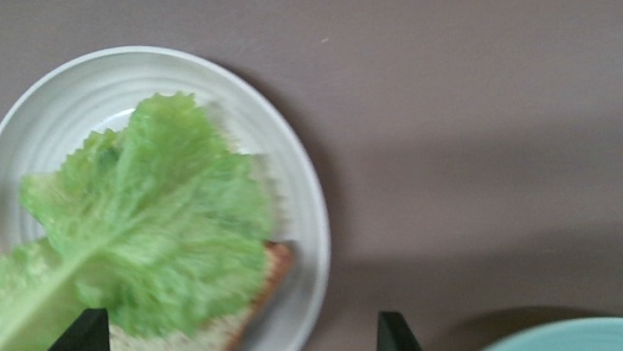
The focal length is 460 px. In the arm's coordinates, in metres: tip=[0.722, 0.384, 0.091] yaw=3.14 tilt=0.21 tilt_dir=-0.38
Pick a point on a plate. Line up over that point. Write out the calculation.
Plate: at (39, 122)
Spot straight below the gripper: (282, 266)
Offset right in the image ≈ -0.141 m
Offset up in the image ≈ 0.077 m
Image right, in the arm's axes = (cos(yaw), sin(yaw)) = (cos(3.14), sin(3.14)) = (-1.000, 0.002)
Image up, in the arm's axes = (-sin(yaw), cos(yaw)) = (-0.002, -1.000)
Move = offset right · image right + offset up · image up = -0.141 · (-1.000, 0.002) + 0.077 · (-0.002, -1.000) = (0.141, -0.077) m
New position = tip + move = (0.722, 0.384) + (0.141, -0.077) = (0.863, 0.307) m
Distance to move = √(0.141² + (-0.077)²) = 0.161 m
Lined up before the move (within 0.02 m)? 0.161 ≥ 0.02, so no
